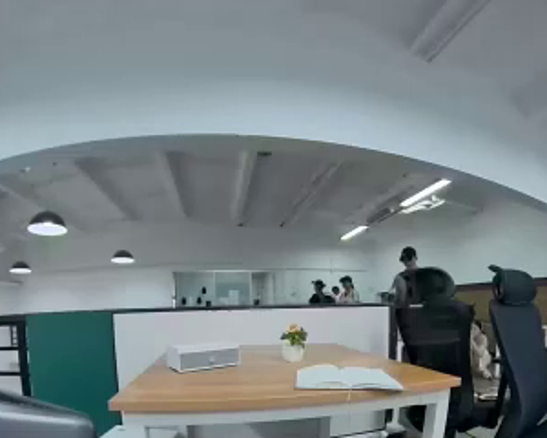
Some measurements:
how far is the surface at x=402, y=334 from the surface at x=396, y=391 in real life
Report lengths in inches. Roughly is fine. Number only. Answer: 37
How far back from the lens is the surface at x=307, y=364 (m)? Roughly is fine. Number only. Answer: 0.94
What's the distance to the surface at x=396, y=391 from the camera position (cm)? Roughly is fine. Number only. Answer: 62
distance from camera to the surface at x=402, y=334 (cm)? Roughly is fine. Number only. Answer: 144
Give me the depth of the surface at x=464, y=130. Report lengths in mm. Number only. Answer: 2572
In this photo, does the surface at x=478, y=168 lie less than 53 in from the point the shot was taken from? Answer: no
